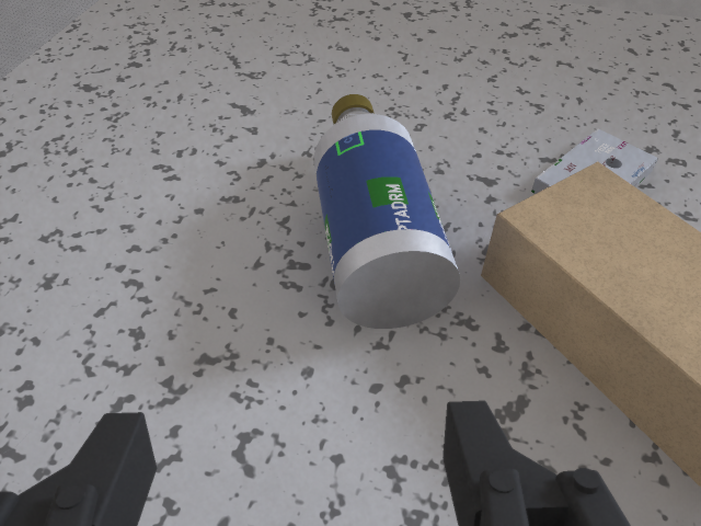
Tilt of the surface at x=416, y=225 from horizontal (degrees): 20°
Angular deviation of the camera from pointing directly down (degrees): 41°
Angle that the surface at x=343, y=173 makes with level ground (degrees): 37°
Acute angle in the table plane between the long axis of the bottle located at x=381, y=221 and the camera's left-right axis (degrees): 81°
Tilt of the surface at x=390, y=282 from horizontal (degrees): 90°
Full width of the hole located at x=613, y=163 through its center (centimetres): 1.1 cm
